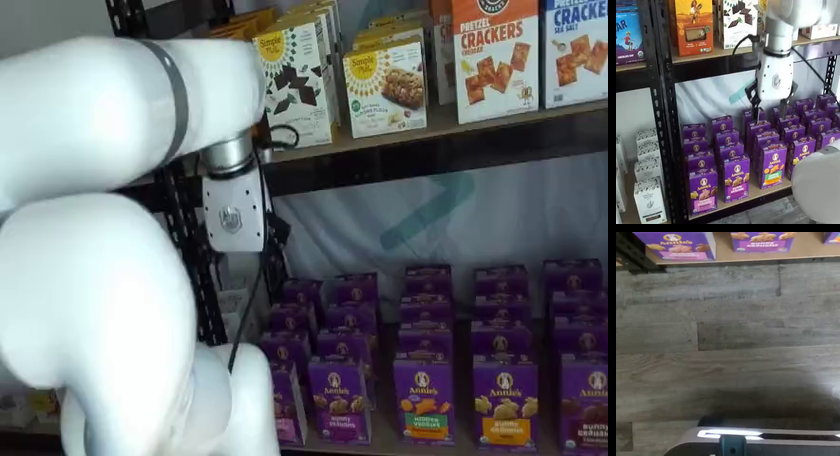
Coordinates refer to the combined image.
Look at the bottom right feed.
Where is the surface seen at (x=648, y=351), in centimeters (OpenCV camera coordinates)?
(-22.9, 2.1, 81.8)

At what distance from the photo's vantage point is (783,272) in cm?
79.0

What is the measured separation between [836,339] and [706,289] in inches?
15.29

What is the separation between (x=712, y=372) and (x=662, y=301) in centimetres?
25.0

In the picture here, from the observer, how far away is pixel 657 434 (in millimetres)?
809

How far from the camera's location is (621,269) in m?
0.831

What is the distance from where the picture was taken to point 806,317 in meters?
0.780

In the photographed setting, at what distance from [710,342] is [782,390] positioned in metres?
0.243

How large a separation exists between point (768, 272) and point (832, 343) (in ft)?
0.869

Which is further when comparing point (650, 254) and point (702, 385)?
point (702, 385)

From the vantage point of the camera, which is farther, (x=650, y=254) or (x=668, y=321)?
(x=668, y=321)

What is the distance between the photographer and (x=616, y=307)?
0.829m

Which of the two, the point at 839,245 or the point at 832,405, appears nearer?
the point at 839,245

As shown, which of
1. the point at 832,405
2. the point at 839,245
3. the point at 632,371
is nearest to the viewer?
the point at 839,245

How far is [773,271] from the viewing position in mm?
792

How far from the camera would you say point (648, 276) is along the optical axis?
0.824 meters

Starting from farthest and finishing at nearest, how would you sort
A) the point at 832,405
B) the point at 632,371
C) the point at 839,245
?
1. the point at 632,371
2. the point at 832,405
3. the point at 839,245

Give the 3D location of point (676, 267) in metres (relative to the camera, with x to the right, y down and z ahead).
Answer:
(-0.149, -0.220, 0.818)

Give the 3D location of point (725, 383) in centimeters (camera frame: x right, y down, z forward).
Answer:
(-0.6, 11.2, 79.5)

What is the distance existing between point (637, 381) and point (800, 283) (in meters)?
0.540

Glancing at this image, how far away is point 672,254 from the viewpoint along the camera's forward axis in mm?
677

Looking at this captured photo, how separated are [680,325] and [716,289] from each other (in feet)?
0.480

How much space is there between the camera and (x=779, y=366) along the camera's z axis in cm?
78.2
